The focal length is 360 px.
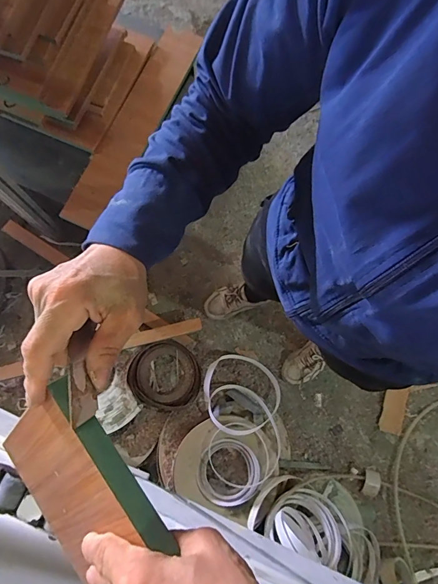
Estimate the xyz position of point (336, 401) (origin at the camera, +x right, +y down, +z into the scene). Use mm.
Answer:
(375, 348, 1160)

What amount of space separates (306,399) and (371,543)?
438 millimetres

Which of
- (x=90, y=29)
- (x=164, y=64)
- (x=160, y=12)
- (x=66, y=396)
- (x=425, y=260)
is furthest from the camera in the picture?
(x=160, y=12)

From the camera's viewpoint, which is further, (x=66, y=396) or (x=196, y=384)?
(x=196, y=384)

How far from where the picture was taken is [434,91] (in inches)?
6.72

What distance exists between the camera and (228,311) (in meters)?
1.163

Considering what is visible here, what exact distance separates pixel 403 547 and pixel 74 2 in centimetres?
170.7

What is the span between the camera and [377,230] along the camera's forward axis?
0.214m

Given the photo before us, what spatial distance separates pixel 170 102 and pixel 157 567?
1135mm

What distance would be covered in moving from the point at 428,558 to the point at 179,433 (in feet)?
2.686

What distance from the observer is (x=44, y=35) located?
0.852 metres

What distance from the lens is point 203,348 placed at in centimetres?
115.5

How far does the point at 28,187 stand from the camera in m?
1.028

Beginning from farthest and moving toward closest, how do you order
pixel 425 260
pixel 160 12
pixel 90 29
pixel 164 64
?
pixel 160 12 > pixel 164 64 > pixel 90 29 > pixel 425 260

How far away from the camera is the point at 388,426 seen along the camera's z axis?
1143 millimetres

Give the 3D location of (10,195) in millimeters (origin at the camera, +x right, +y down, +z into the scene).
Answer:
(-542, -250, 944)

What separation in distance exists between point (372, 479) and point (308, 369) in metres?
0.372

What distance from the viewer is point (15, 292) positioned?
1.168m

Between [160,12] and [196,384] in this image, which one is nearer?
[196,384]

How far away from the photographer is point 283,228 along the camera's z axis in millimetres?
437

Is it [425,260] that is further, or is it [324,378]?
[324,378]

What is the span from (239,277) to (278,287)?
0.773 metres

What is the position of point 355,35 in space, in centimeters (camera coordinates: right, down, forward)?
(7.4, -14.0, 19.7)
